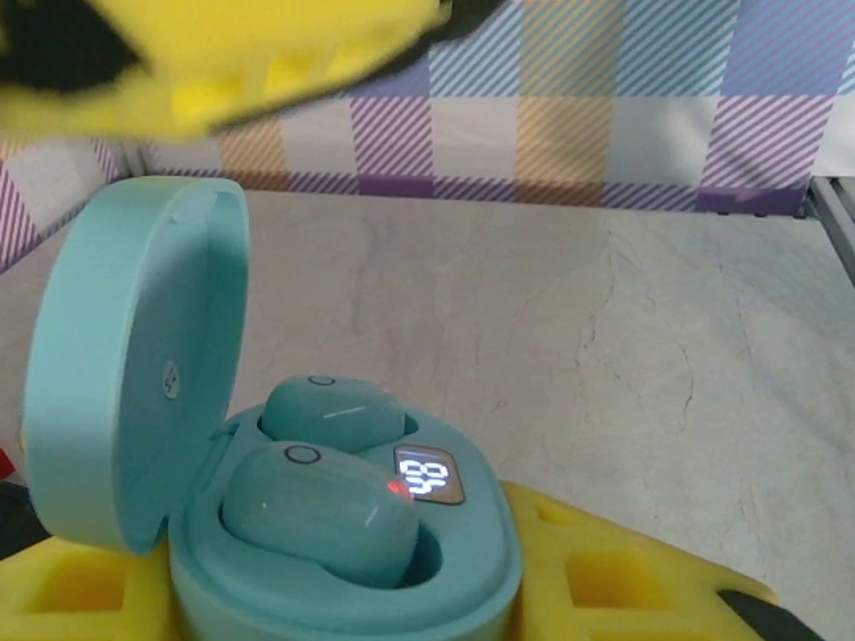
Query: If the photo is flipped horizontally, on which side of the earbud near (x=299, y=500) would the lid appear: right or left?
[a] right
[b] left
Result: [a] right
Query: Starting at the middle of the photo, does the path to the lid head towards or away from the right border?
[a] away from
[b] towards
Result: [a] away from
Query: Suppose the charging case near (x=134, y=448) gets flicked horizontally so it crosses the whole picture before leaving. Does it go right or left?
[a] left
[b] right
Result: [b] right
